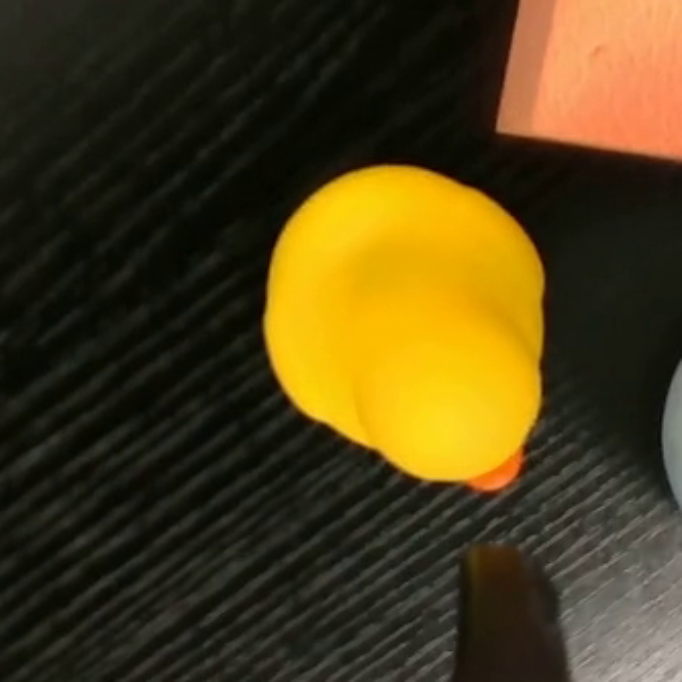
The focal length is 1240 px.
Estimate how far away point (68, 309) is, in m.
0.23
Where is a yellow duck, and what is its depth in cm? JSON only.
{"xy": [405, 321], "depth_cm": 18.4}
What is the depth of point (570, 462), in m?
0.23
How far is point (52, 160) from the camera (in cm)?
22.8
